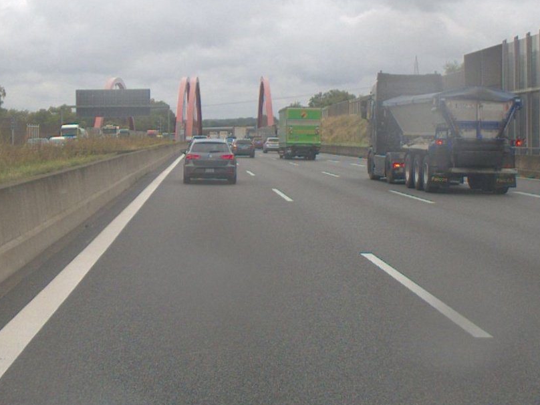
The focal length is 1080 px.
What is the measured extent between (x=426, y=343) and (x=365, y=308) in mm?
1893

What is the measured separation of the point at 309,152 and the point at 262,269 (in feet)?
219

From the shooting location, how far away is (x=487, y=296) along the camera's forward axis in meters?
10.7

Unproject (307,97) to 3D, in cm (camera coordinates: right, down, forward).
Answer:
(273, -731, 7865)

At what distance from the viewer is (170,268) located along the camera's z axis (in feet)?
41.8

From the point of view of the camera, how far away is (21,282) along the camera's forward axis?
11.3 m

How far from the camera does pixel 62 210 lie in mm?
16770

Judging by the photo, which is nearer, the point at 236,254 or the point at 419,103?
the point at 236,254

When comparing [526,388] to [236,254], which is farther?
[236,254]

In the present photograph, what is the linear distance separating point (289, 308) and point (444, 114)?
70.8ft

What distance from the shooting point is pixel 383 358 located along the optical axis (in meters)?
7.57

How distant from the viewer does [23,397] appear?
6403mm

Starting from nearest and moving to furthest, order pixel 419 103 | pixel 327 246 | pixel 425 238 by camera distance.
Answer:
pixel 327 246, pixel 425 238, pixel 419 103

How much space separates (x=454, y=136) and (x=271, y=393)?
23.8 meters

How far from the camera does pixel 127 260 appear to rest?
527 inches

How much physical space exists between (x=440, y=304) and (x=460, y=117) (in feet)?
65.8

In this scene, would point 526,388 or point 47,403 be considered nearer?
point 47,403

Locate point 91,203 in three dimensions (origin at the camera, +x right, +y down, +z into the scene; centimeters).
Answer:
(-343, 2, 2065)

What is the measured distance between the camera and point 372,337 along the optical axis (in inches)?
330

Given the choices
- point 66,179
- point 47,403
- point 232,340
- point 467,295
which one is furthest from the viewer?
point 66,179

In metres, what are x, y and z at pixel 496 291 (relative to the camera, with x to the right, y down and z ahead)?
(2.29, 0.85, 11.09)

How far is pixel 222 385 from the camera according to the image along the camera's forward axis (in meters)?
6.74

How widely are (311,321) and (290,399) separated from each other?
265 centimetres
